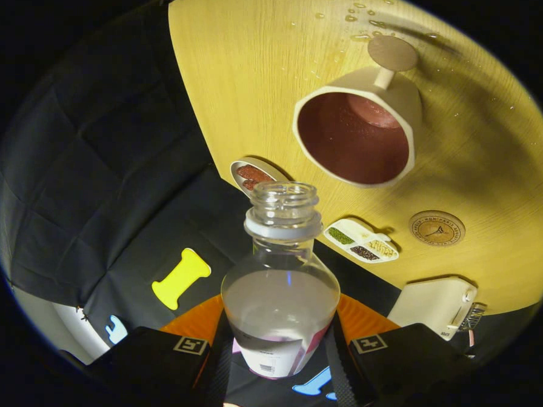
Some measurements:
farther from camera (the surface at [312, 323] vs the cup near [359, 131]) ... the cup near [359, 131]
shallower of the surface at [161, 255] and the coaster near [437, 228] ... the coaster near [437, 228]
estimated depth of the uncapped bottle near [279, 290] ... 81 mm
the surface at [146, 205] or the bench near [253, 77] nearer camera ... the bench near [253, 77]
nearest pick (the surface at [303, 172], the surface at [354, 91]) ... the surface at [354, 91]
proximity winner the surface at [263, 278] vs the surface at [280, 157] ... the surface at [263, 278]
